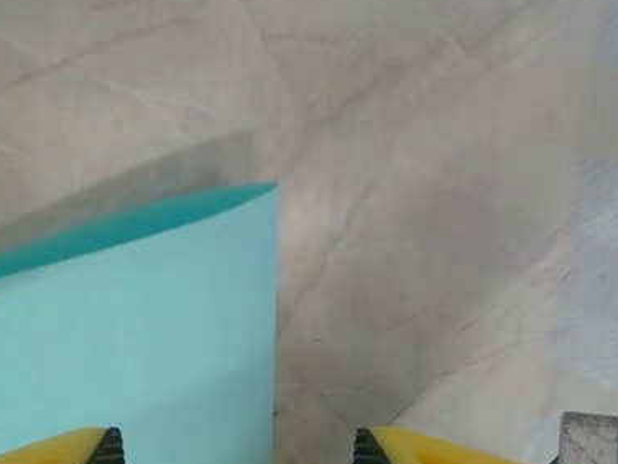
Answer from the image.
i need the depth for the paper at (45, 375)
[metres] 0.122 metres
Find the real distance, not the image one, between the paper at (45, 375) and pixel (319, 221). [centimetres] 7.7 centimetres
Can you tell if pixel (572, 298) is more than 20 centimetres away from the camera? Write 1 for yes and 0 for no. 1
